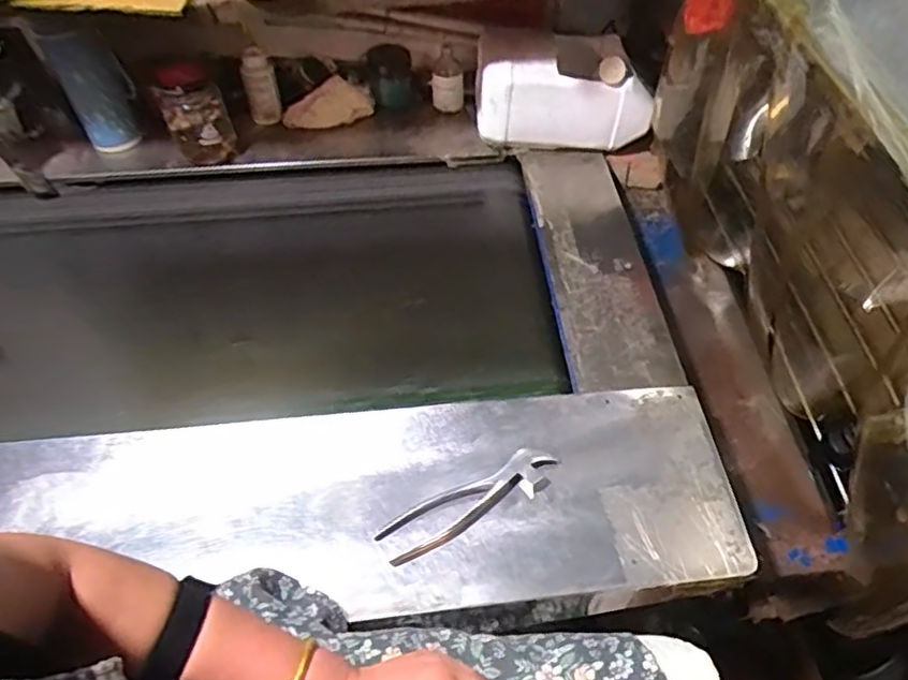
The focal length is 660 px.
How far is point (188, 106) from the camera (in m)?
0.869
